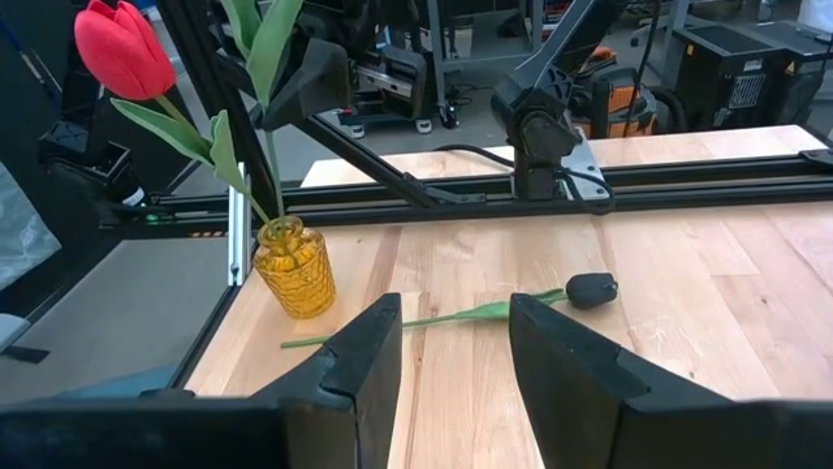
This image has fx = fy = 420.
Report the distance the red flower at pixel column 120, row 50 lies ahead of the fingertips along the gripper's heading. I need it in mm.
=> Still 125 mm.
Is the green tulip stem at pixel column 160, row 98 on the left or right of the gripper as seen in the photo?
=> That's left.
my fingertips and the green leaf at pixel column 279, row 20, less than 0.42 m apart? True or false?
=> True
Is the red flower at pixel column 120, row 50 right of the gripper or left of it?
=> I'm going with left.
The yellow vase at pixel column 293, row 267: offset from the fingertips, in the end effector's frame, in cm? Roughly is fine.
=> Measured from the fingertips in the end effector's frame, the yellow vase at pixel column 293, row 267 lies 13 cm to the left, 12 cm down and 28 cm forward.
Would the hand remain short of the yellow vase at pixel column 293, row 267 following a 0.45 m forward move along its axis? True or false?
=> False
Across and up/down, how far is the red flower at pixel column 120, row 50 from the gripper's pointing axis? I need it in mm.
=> The in-plane displacement from the gripper axis to the red flower at pixel column 120, row 50 amounts to 156 mm to the left and 69 mm up.
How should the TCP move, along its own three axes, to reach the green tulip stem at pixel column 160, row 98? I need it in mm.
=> In the gripper's frame, the offset from the fingertips to the green tulip stem at pixel column 160, row 98 is 153 mm to the left, 46 mm up and 146 mm forward.
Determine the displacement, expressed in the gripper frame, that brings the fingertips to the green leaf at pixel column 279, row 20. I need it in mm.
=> Measured from the fingertips in the tool frame, the green leaf at pixel column 279, row 20 lies 104 mm to the left, 93 mm up and 214 mm forward.
